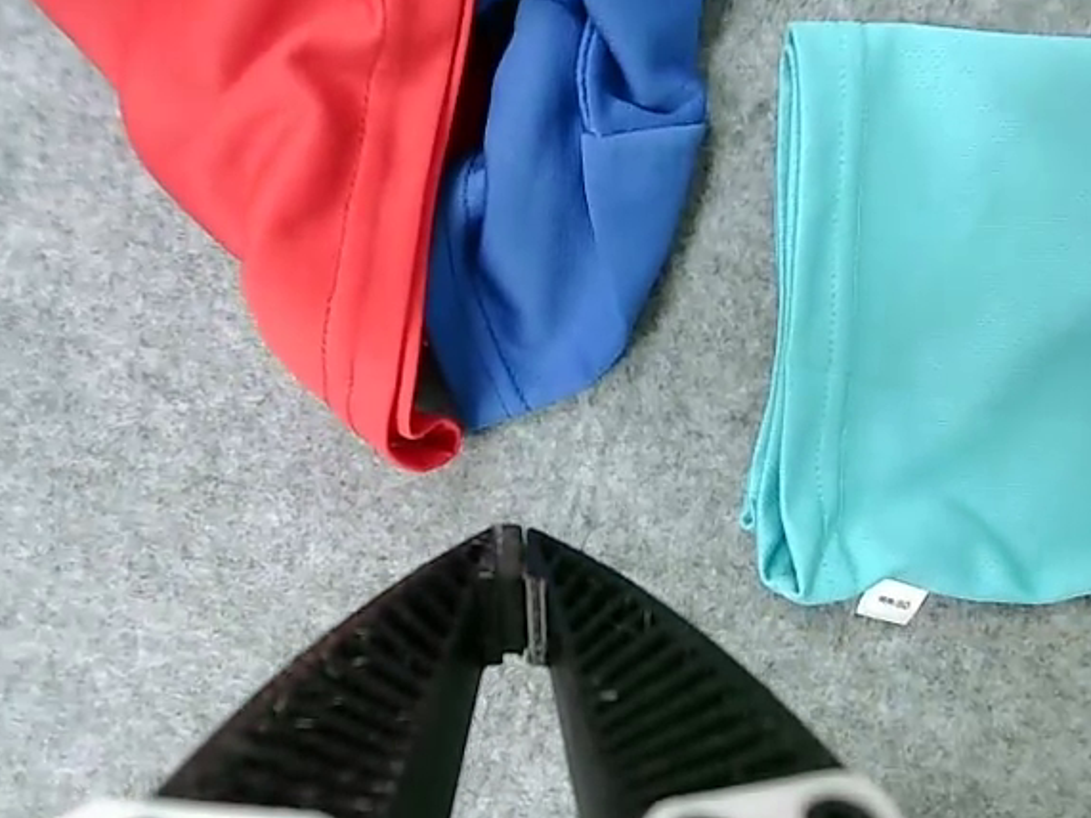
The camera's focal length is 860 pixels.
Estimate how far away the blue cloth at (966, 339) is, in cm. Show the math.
Physical size ≈ 14.0 cm
Edges: (966, 31), (966, 597)
Size in pixels = 597 − 31 = 566 px
Depth = focal length × physical size / size in pixels = 860 × 14.0 / 566 = 21.3 cm
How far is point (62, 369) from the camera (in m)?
0.26
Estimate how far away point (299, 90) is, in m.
0.19
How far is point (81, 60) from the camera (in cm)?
24.5
